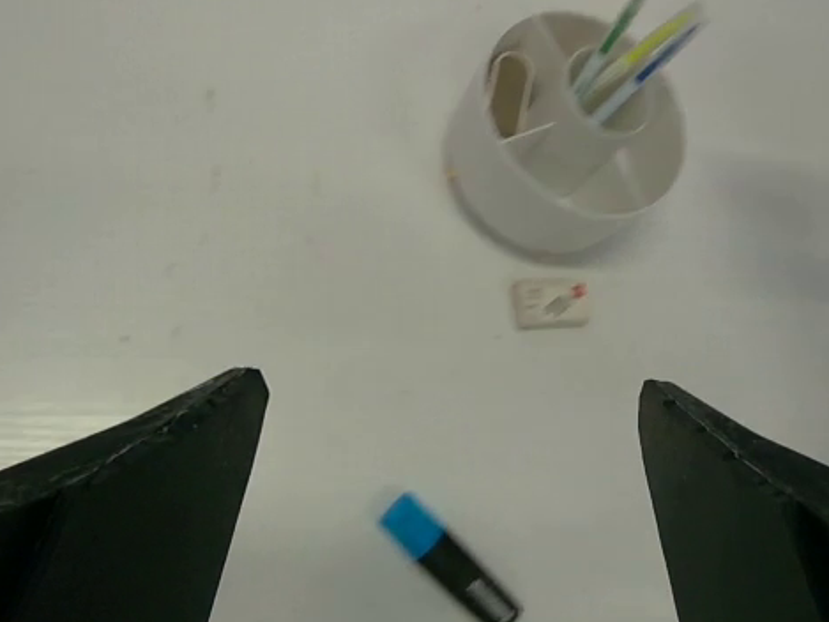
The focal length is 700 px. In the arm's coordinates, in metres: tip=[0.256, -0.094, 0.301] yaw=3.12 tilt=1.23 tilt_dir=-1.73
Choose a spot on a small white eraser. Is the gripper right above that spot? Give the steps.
Small white eraser: at (548, 304)
Where the gripper would land: (286, 487)
Offset right in the image: about 0.166 m
Offset up in the image: about 0.131 m
Image right, in the arm's axes = (cos(yaw), sin(yaw)) = (cos(3.12), sin(3.12)) = (-1.000, 0.022)
Image up, in the arm's axes = (-sin(yaw), cos(yaw)) = (-0.022, -1.000)
Move = offset right * image right + offset up * image up = 0.166 * (-1.000, 0.022) + 0.131 * (-0.022, -1.000) = (-0.169, -0.127) m
Goal = tip + move = (0.256, -0.094) + (-0.169, -0.127) = (0.087, -0.221) m
Length of the move = sqrt((-0.169)^2 + (-0.127)^2) = 0.211 m
Lined up (within 0.02 m)? 0.211 >= 0.02, so no
